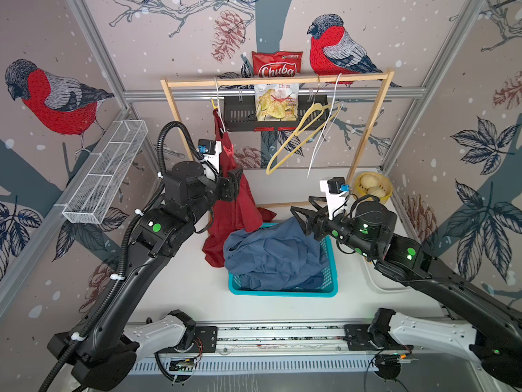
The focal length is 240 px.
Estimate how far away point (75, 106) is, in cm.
73.9
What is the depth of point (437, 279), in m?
0.43
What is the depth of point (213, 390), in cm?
67.3
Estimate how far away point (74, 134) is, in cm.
73.3
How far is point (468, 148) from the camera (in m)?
0.78
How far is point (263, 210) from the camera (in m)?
1.08
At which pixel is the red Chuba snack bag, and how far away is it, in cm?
(276, 64), 86.5 cm
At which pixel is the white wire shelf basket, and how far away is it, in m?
(89, 203), 0.710 m
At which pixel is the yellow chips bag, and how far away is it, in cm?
(273, 102), 87.1 cm
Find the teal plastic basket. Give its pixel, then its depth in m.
(329, 286), 0.789 m
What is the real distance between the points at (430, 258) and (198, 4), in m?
0.94
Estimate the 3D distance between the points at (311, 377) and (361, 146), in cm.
73.7
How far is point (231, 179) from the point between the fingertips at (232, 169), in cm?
10.3
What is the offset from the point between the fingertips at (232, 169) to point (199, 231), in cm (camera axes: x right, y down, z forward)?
-6.1, 14.8, -9.9
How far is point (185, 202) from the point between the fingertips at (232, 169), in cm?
21.6
